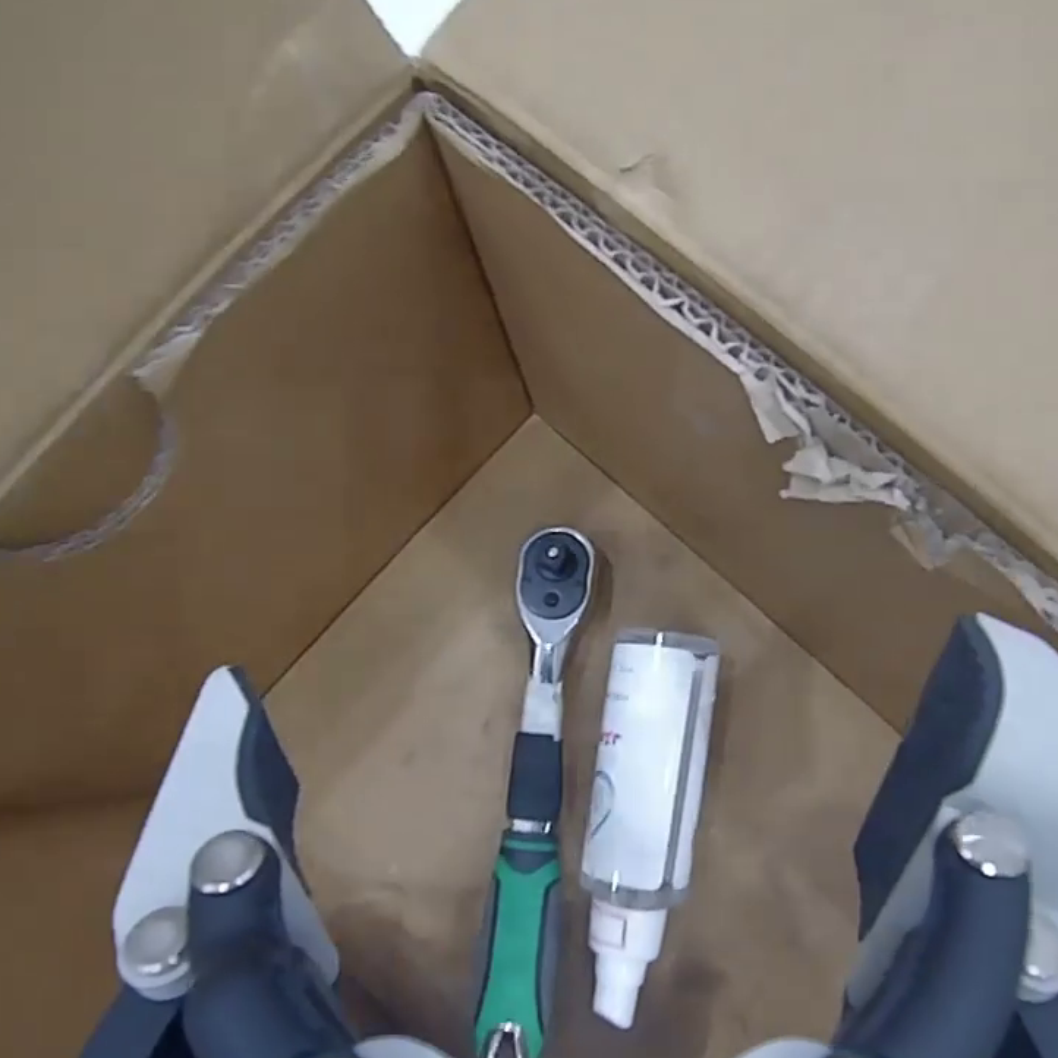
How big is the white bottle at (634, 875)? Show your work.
Actual size: about 14.1 cm
Edges: (614, 1025), (669, 632)
Apparent size = sqrt((669 - 614)^2 + (1025 - 632)^2) = 397 px
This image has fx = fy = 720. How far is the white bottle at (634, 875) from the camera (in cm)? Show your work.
Depth = focal length * actual size / apparent size = 720 * 14.1 / 397 = 25.6 cm
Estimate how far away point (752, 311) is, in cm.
13.9
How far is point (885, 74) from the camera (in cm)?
13.5
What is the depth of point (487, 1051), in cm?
25.2
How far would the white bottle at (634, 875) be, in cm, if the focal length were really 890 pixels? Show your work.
Depth = focal length * actual size / apparent size = 890 * 14.1 / 397 = 31.6 cm
